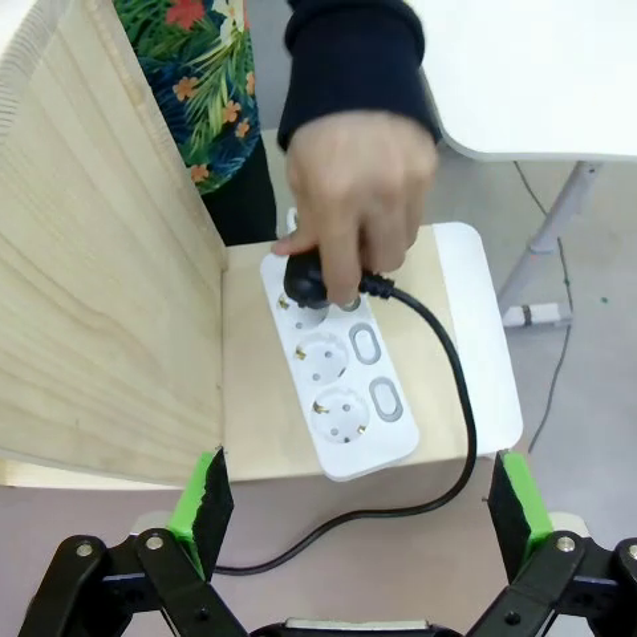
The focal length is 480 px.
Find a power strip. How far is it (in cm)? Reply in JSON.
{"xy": [343, 377], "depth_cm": 32.4}
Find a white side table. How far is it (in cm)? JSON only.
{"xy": [605, 78], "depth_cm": 57.6}
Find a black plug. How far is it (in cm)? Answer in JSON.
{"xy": [308, 282], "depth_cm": 27.1}
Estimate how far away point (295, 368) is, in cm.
33.1
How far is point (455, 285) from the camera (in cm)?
38.7
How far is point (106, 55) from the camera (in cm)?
18.0
